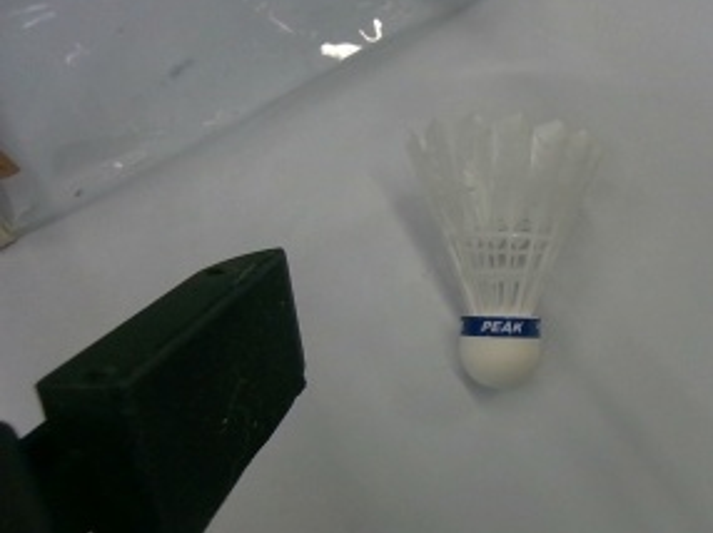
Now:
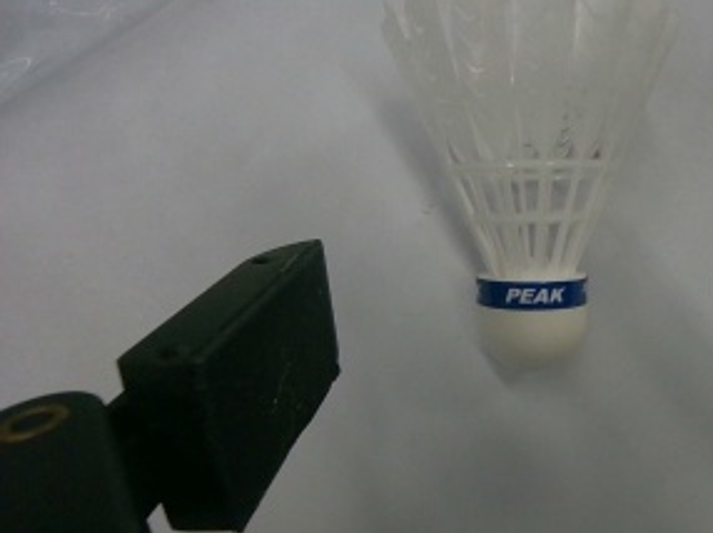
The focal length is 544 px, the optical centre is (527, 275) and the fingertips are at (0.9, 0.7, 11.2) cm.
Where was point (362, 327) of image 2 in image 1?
[368, 358]
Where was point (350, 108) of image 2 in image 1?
[372, 199]
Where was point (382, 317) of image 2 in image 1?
[385, 350]
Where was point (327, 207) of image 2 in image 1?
[350, 269]
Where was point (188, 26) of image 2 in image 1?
[258, 138]
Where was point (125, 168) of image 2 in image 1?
[197, 235]
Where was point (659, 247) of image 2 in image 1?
[596, 305]
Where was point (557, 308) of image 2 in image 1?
[518, 337]
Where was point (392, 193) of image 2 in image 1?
[399, 260]
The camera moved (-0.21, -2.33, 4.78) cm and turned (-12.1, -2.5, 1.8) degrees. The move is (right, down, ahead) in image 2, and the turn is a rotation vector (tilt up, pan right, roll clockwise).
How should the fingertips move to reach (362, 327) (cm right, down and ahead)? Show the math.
Same point in image 1: (368, 358)
Lens distortion: small
With the camera's turn undone = (368, 358) rotated by (12.1, 2.5, -1.8) degrees = (396, 247)
Disparity in y = 247 - 327 = -80 px
Pixels from centre = 247 - 275 = -28 px
Depth = (focal length · move down - pixels from centre · move ahead) / disparity = (544 · (-2.33) - (-28) · 4.78) / (-80) = (-1267.52 - (-133.84)) / (-80) = -1133.68 / (-80) = 14.2 cm
Right of the camera = (x - centre x) · depth / focal length = (362 - 527) · 14.2 / 544 = -4.3 cm
Down from the camera = (y - centre y) · depth / focal length = (327 - 275) · 14.2 / 544 = 1.4 cm
Offset = (right, down, depth) - fingertips = (-4.3, 1.4, 14.2) - (0.9, 0.7, 11.2) = (-5.2, 0.7, 3.0) cm
Between the fingers? no
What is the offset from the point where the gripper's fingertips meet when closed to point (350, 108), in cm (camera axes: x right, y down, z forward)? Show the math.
Same point in image 1: (372, 199)
Lens distortion: small
With the camera's turn undone = (372, 199) rotated by (12.1, 2.5, -1.8) degrees = (386, 83)
Disparity in x = 386 - 350 = 36 px
Pixels from centre = 386 - 527 = -141 px
Depth = (focal length · move right - pixels from centre · move ahead) / disparity = (544 · (-0.21) - (-141) · 4.78) / 36 = (-114.24 - (-673.98)) / 36 = 559.74 / 36 = 15.5 cm
Right of the camera = (x - centre x) · depth / focal length = (350 - 527) · 15.5 / 544 = -5.0 cm
Down from the camera = (y - centre y) · depth / focal length = (108 - 275) · 15.5 / 544 = -4.8 cm
Offset = (right, down, depth) - fingertips = (-5.0, -4.8, 15.5) - (0.9, 0.7, 11.2) = (-5.9, -5.5, 4.3) cm
Between the fingers? no
